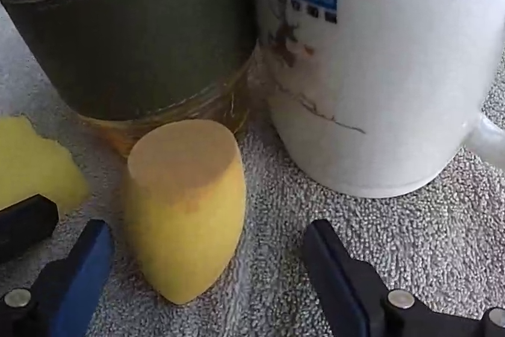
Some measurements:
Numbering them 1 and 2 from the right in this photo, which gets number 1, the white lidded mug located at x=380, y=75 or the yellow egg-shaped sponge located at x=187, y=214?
the white lidded mug

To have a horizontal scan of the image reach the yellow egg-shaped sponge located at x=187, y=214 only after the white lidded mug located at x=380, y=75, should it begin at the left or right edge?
right

